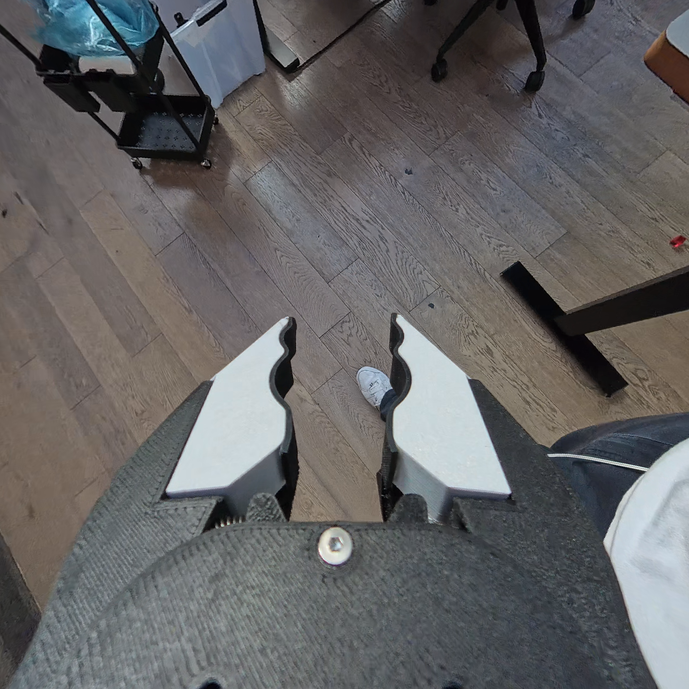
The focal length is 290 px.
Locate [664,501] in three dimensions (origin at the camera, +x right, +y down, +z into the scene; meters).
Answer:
(0.228, 0.112, 0.206)

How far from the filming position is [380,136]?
4.065ft

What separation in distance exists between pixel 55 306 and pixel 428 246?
1.636 m

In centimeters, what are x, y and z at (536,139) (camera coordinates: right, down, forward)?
(77.5, -82.7, 116.6)

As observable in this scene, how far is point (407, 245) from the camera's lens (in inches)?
45.78

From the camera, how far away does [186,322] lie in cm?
121.0

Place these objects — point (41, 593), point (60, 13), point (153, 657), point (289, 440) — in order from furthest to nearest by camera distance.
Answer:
point (41, 593) > point (60, 13) > point (289, 440) > point (153, 657)

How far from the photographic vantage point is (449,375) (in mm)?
95

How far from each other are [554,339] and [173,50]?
5.569 feet

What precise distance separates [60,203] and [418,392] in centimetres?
197.2

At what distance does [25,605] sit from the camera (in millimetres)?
1122

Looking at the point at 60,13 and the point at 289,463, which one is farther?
the point at 60,13

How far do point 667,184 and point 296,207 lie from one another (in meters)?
1.429

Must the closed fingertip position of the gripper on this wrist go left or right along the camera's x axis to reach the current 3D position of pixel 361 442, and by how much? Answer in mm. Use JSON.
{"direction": "right", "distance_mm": 64}

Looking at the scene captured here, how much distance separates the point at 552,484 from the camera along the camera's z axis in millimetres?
63

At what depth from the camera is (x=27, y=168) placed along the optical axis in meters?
1.401

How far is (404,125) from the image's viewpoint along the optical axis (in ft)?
4.051

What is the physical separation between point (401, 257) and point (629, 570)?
3.559 feet

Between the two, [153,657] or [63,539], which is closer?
[153,657]

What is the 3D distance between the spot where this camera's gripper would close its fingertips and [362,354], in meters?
0.972

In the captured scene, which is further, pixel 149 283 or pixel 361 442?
pixel 149 283

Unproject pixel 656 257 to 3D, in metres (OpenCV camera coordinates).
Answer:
(1.141, -0.317, 1.059)

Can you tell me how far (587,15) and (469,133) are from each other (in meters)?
0.714

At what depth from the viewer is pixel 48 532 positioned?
1151 millimetres

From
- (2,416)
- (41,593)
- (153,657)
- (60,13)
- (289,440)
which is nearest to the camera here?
(153,657)

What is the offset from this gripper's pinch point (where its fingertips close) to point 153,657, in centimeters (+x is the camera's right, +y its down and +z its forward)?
(-2.5, 5.7, -11.4)

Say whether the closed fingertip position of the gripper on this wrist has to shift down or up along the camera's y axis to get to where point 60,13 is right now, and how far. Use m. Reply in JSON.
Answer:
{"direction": "up", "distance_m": 0.984}
